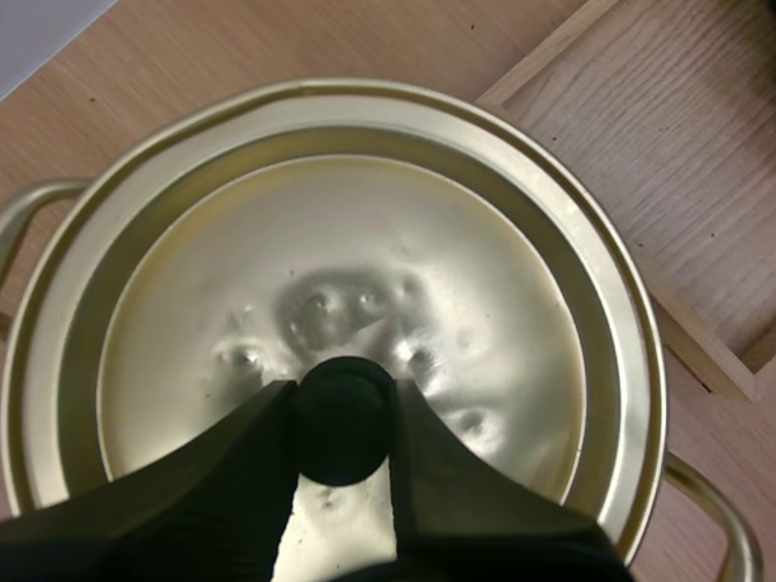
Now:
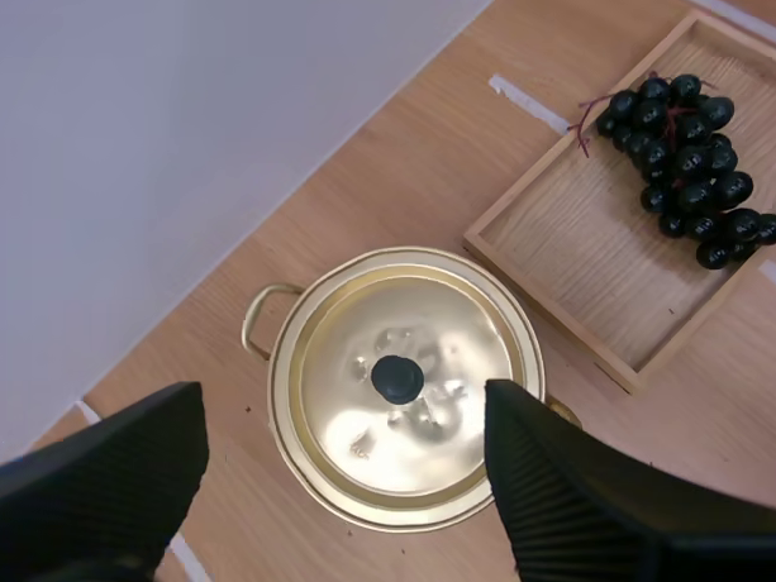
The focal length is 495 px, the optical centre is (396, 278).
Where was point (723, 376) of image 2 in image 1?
out of view
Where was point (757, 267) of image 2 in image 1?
out of view
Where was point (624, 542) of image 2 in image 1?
on the gripper
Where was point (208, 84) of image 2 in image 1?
out of view
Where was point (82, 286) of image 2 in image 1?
out of view
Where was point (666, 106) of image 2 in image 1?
out of view
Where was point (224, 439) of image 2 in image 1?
hidden
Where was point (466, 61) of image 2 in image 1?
out of view
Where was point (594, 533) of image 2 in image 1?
on the gripper
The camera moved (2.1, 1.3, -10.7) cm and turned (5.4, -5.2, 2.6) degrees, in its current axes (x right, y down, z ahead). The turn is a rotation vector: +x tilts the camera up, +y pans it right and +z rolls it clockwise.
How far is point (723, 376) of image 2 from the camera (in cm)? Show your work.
Same point in image 1: out of view, so can't triangulate
Depth ~ 29.4 cm
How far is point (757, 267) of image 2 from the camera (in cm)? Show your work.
Same point in image 1: out of view, so can't triangulate
Depth ~ 30.1 cm
